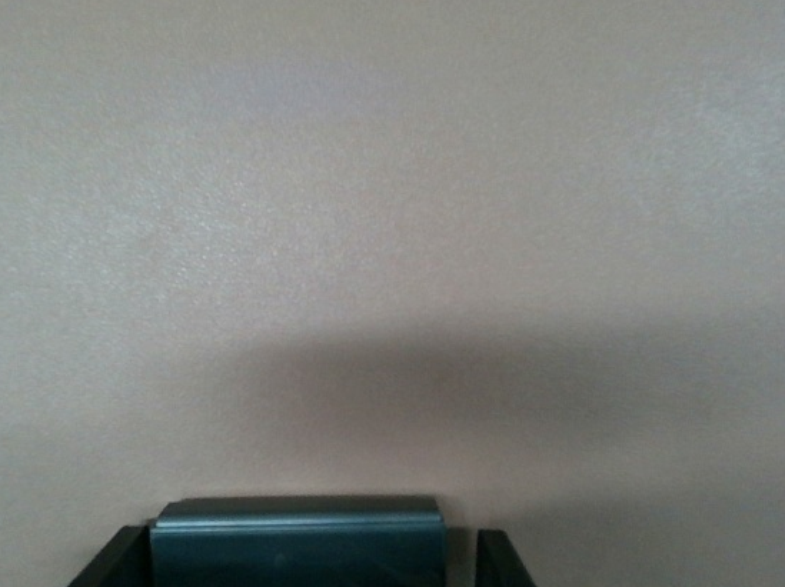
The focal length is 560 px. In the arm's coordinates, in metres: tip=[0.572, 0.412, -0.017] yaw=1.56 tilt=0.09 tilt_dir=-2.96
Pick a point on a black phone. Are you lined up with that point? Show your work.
Black phone: at (302, 583)
Going straight down, the gripper lands at: (318, 543)
Error right in the image ≈ -0.001 m
Error up in the image ≈ 0.003 m
Image right, in the arm's axes = (cos(yaw), sin(yaw)) = (cos(1.56), sin(1.56)) = (0.011, 1.000)
Image up, in the arm's axes = (-sin(yaw), cos(yaw)) = (-1.000, 0.011)
Move = error right · image right + error up · image up = -0.001 · (0.011, 1.000) + 0.003 · (-1.000, 0.011) = (-0.003, -0.001) m
New position = tip + move = (0.572, 0.412) + (-0.003, -0.001) = (0.569, 0.411) m
Distance to move = √((-0.003)² + (-0.001)²) = 0.003 m
Lined up (within 0.02 m)? 0.003 < 0.02, so yes
